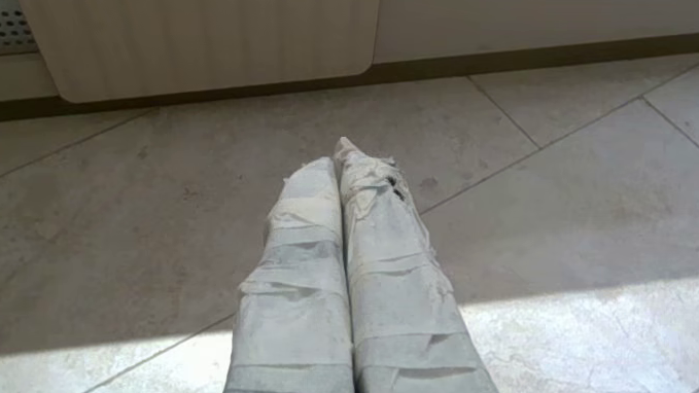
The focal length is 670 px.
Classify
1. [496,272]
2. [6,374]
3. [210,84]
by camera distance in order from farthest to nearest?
[210,84] → [496,272] → [6,374]

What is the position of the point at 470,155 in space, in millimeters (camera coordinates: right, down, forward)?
(154, -52, 877)

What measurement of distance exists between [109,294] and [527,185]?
1.737ft

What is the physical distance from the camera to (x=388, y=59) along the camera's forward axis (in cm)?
89.2

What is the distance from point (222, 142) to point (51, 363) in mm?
351

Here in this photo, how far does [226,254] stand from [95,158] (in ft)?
0.772

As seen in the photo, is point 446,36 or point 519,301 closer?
point 519,301

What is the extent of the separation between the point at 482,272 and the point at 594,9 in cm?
38.1

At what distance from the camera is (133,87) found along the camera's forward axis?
0.833 metres

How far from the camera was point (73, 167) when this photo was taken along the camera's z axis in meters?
0.836

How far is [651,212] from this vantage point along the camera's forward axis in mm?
843

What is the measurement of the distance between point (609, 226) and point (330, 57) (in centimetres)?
40.2

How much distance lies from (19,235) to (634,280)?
0.738 metres

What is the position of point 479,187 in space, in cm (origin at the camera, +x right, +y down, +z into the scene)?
(15.9, -1.1, 84.7)

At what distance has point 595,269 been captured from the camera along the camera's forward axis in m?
0.793

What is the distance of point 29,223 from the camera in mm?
785

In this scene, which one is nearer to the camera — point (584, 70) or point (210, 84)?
point (210, 84)

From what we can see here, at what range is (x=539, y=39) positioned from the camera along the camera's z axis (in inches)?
36.02

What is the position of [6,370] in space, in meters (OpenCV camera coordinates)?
(-0.378, 0.192, 0.681)

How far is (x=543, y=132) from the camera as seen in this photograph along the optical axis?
2.970ft

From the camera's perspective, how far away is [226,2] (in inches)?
29.26

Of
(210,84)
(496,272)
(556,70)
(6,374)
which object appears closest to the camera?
(6,374)

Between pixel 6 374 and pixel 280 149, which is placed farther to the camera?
pixel 280 149
